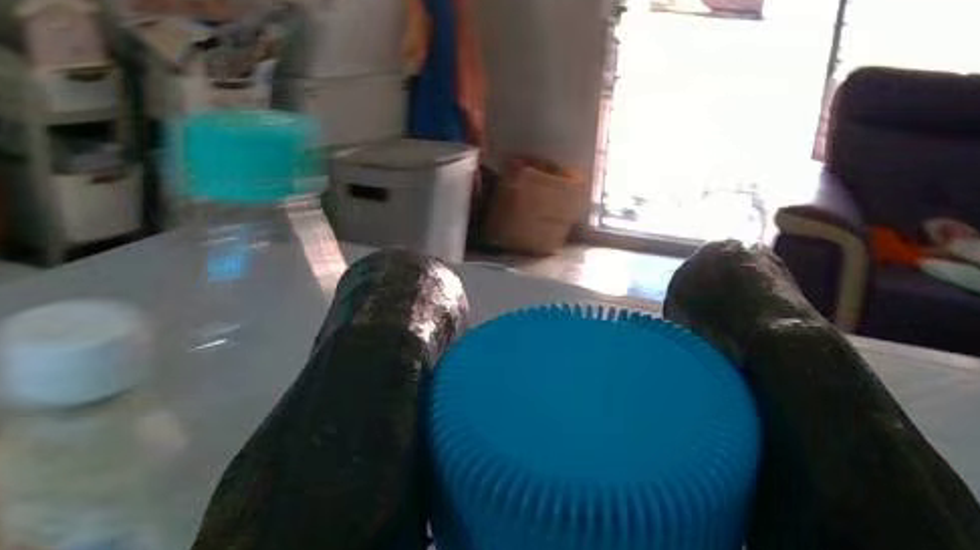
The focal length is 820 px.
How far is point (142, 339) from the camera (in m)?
0.231
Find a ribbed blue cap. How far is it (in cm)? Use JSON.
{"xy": [593, 438], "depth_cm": 6.7}
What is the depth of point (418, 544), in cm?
6.6
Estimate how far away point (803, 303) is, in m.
0.085
